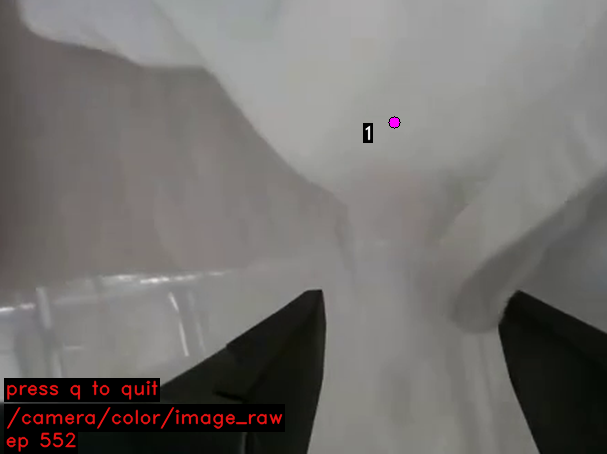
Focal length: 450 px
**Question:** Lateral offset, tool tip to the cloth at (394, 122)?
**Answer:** 0.1 inches left

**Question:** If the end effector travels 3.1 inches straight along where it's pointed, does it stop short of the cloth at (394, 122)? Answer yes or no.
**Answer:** No

